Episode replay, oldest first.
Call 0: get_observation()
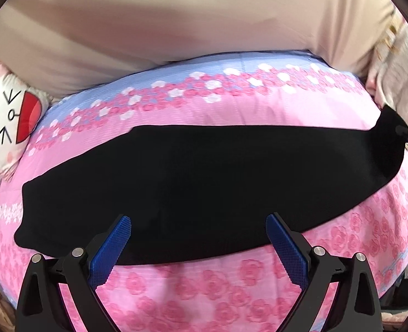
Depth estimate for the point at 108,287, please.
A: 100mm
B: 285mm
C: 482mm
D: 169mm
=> D
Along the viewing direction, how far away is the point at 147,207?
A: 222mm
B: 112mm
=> A
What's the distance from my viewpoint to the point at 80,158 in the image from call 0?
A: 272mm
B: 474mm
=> A
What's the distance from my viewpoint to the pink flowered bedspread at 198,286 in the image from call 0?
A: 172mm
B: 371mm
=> A
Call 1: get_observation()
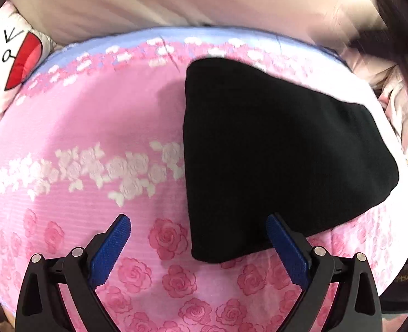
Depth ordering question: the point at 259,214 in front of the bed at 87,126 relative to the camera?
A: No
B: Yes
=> B
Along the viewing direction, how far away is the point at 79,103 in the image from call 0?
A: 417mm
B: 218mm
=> A
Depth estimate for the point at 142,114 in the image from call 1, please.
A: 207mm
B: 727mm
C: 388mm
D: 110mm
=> A
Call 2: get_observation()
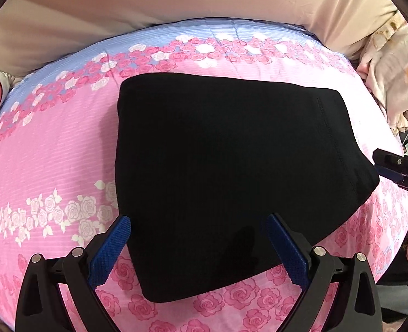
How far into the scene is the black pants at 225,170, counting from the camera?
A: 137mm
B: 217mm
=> A
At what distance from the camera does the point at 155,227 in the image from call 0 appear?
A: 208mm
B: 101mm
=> A
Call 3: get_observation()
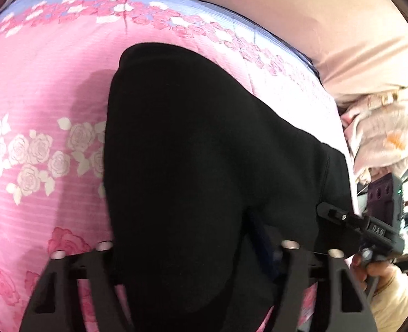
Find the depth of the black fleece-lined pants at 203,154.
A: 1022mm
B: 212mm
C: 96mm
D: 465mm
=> C
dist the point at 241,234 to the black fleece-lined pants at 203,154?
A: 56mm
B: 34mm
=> A
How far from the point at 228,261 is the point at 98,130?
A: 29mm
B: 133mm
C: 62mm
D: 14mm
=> B
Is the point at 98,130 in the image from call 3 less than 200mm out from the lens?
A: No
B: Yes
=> B
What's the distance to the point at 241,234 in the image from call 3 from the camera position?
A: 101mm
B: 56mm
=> A
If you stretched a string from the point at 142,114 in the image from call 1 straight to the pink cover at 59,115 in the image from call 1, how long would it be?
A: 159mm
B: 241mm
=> A
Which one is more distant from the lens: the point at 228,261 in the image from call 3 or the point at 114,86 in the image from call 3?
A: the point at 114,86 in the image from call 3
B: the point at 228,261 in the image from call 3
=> A
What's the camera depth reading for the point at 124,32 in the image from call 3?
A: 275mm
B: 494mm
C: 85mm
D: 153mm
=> D
